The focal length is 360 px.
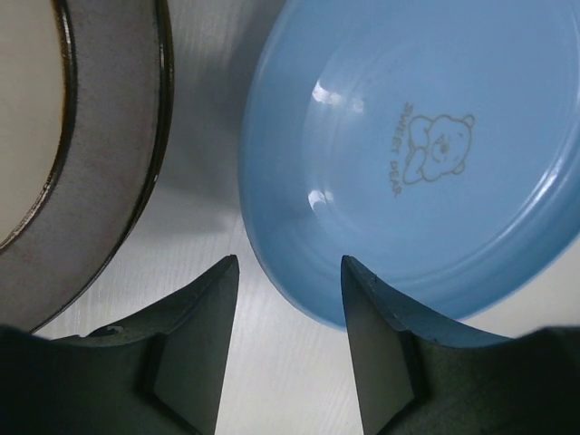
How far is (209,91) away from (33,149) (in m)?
0.061

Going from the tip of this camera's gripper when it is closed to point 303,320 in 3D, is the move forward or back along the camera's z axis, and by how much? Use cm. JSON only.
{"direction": "forward", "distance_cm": 5.6}

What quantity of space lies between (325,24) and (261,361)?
0.179 metres

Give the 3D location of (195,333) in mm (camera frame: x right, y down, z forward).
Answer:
(-23, 26, 85)

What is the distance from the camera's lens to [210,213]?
156 mm

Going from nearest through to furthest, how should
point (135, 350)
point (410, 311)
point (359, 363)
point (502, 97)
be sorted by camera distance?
point (135, 350) < point (410, 311) < point (359, 363) < point (502, 97)

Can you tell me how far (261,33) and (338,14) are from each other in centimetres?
2.8

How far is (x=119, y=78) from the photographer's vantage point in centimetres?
9.4

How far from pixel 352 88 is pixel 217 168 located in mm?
64

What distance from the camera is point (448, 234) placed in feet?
0.654

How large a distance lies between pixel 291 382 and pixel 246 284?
91 millimetres

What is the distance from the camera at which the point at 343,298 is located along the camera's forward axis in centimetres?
13.8

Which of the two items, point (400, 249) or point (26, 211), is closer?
point (26, 211)

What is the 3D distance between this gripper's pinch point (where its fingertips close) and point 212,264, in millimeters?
41

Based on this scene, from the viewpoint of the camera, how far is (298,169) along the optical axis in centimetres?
15.2

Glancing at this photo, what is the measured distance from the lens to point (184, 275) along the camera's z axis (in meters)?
0.168

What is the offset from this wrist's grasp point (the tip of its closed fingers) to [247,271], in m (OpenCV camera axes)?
(-0.020, 0.007, 0.028)

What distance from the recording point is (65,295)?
0.118 meters

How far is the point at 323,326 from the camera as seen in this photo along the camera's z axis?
0.698 feet

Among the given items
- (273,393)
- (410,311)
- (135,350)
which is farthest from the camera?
(273,393)

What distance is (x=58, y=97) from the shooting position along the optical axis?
99mm

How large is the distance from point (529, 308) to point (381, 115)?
0.212m

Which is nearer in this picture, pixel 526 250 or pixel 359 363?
pixel 359 363

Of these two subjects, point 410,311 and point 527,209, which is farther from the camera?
point 527,209

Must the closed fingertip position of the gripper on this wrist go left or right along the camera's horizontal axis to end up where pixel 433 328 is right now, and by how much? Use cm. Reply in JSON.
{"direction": "right", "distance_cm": 3.1}

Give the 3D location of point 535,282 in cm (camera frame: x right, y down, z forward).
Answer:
(17.4, 4.2, 25.2)

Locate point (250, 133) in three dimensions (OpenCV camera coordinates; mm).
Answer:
(-15, -31, 124)
